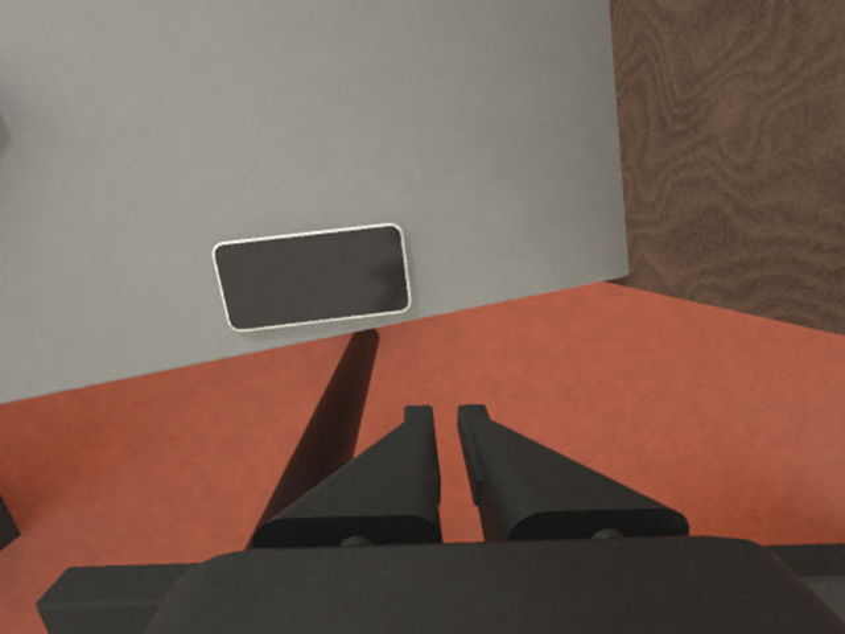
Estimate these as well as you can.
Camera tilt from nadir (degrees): 13 deg
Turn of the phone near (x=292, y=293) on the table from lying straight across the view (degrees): 6 deg
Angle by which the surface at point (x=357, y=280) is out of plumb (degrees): 90 deg
